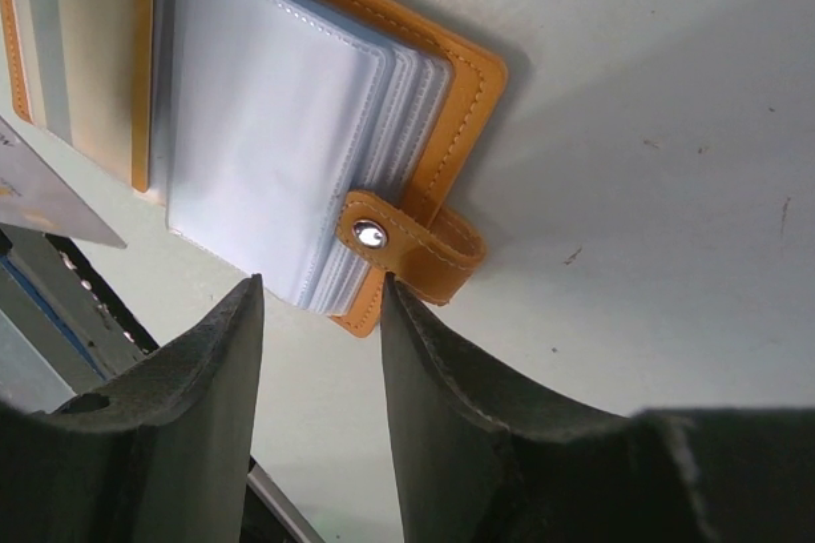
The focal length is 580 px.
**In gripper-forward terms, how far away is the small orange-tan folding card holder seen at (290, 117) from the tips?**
1 inch from the fingertips.

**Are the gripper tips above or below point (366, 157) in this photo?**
In the photo, the gripper tips are below point (366, 157).

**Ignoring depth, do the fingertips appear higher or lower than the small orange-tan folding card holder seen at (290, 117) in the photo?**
In the photo, the fingertips appear lower than the small orange-tan folding card holder seen at (290, 117).

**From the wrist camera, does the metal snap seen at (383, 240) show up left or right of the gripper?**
right

